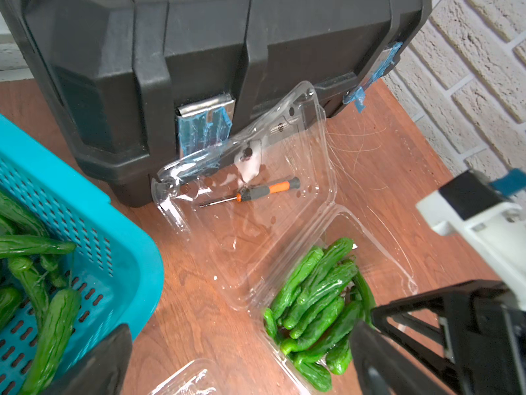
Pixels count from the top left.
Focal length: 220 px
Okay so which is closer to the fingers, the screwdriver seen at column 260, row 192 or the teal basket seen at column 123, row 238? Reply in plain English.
Out of the screwdriver seen at column 260, row 192 and the teal basket seen at column 123, row 238, the TCP is closer to the teal basket.
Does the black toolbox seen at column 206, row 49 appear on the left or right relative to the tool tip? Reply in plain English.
To center on the black toolbox seen at column 206, row 49, the arm must translate left.
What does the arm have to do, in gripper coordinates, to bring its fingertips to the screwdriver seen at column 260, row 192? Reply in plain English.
In the gripper's own frame, the offset from the fingertips to the screwdriver seen at column 260, row 192 is 21 millimetres right, 37 millimetres down and 205 millimetres forward.
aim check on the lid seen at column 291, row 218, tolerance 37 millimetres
no
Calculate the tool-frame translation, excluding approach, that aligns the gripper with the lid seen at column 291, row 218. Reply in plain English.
The alignment correction needed for the lid seen at column 291, row 218 in the gripper frame is 61 millimetres right and 67 millimetres down.
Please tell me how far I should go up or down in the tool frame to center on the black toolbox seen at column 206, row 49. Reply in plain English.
The up/down offset of the black toolbox seen at column 206, row 49 from the tool axis, in the gripper frame, is 102 millimetres up.
